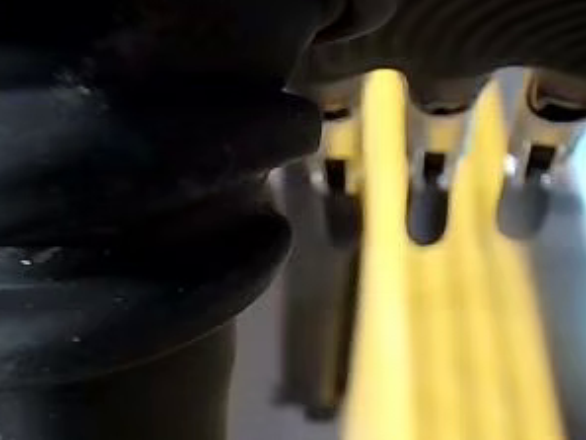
What depth would a depth sensor at the camera report for the point at (219, 366)? Round it.
Answer: 3 inches.
how far away is the point at (202, 318) from the camera in this shot
Round it.
Answer: 3 inches.
Which is closer to where the photo was taken from, the point at (223, 204) or the point at (543, 131)?
Answer: The point at (223, 204).
From the viewpoint of this shot, is the point at (523, 24) under 8 inches away? (Y/N)
Answer: Y.
Tell me the distance from the camera to the point at (34, 194). Round it.
Answer: 2 inches.
How far apart, point to point, are the point at (523, 24) and the point at (223, 204)? Round it.
Answer: 2 inches.
